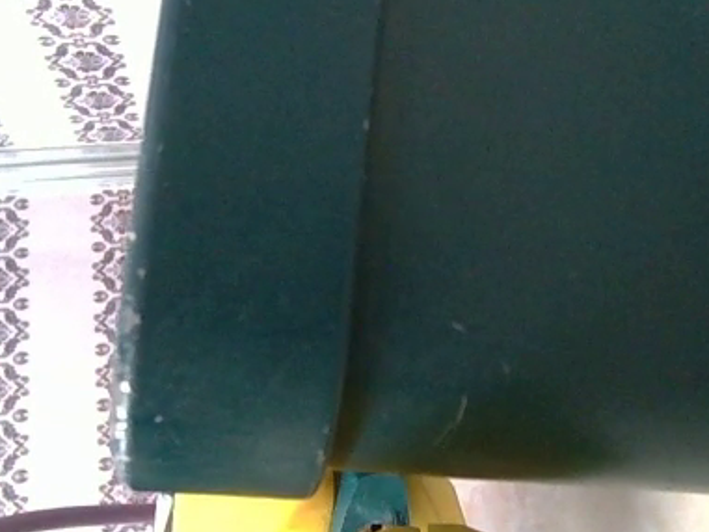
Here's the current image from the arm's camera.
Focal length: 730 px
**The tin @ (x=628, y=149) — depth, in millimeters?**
Maybe 71 mm.

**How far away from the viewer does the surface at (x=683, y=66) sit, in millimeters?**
I'd say 73 mm.

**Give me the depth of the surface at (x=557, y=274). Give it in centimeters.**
The surface at (x=557, y=274) sits about 6.9 cm away.

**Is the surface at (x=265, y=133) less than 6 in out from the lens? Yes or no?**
Yes.

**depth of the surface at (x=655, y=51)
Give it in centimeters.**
Estimated at 7.3 cm.

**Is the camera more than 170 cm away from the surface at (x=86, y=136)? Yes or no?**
No.

